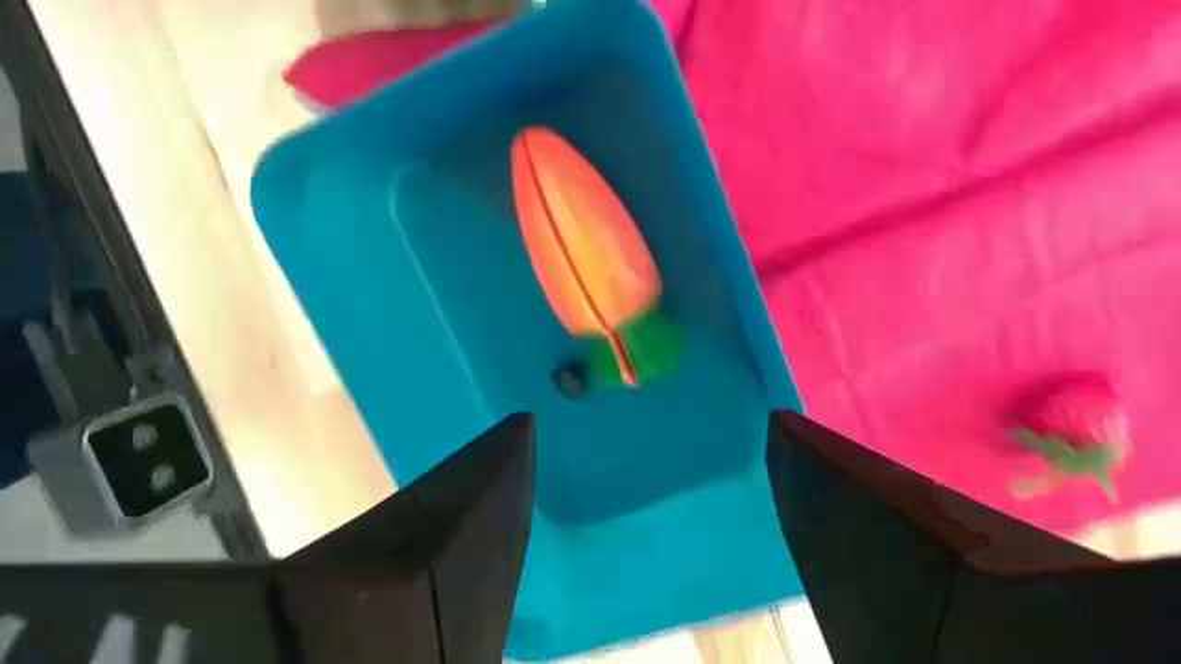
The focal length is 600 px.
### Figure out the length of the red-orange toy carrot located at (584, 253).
I'd guess 3.7 in.

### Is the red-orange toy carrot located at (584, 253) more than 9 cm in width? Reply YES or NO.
NO.

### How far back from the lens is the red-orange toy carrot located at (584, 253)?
7.6 in.

